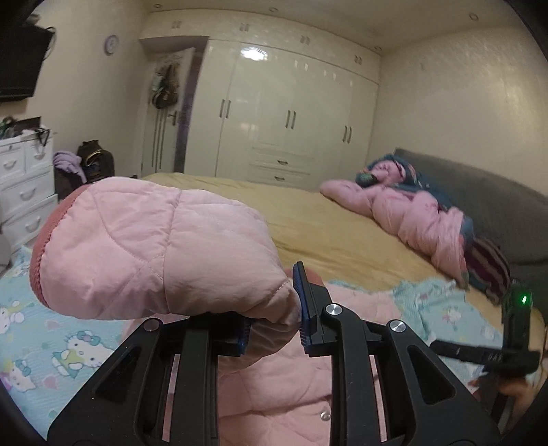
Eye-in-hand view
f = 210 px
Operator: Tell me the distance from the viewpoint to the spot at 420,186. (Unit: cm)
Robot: About 127.2 cm.
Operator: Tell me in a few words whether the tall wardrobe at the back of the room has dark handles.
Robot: Yes, it does.
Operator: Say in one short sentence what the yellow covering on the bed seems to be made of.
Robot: It seems to be made of soft fabric.
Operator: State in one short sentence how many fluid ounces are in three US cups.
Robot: Three US cups hold 24 US fluid ounces.
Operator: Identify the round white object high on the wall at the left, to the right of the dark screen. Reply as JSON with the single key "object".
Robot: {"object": "wall clock"}
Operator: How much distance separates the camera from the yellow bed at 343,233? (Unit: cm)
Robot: Close to 94.8 cm.
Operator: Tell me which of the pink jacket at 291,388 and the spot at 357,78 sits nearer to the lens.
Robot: Should be the pink jacket at 291,388.
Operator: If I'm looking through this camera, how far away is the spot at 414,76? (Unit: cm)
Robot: That's 158.8 cm.
